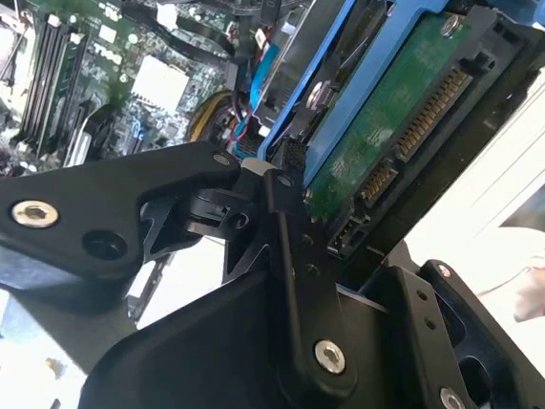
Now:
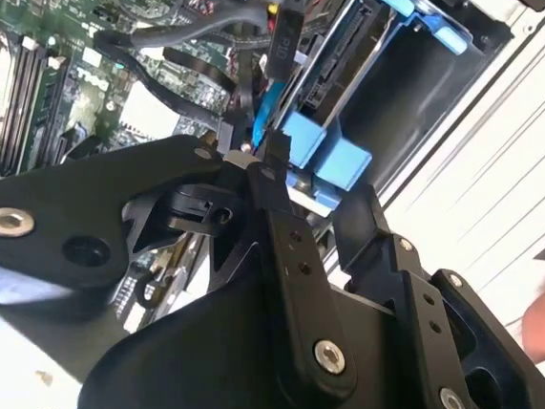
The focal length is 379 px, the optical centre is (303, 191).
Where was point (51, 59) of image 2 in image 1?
[73, 35]
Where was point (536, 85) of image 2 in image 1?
hidden
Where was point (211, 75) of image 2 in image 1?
[216, 39]
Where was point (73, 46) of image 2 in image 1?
[91, 24]
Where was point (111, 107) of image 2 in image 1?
[123, 79]
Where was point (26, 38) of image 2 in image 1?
[51, 16]
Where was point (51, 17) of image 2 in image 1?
out of view
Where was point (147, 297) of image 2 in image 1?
hidden
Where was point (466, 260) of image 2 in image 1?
[443, 221]
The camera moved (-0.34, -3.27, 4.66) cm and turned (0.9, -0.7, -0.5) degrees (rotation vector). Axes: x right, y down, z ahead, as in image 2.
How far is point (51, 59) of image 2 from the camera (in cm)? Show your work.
In image 1: (73, 35)
Lens distortion: small
Corrected for the turn = (73, 35) rotated by (-0.9, 0.7, 0.5) degrees = (82, 41)
Shift in x = 82 - 51 = 31 px
Pixels from centre = 82 - 303 = -221 px
Depth = (focal length * move right - pixels from centre * move ahead) / shift = (379 * (-0.34) - (-221) * 4.66) / 31 = (-128.86 - (-1029.86)) / 31 = 901 / 31 = 29.1 cm
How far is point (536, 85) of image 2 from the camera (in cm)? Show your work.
In image 1: hidden, so can't triangulate
Depth by eye ~ 34.5 cm
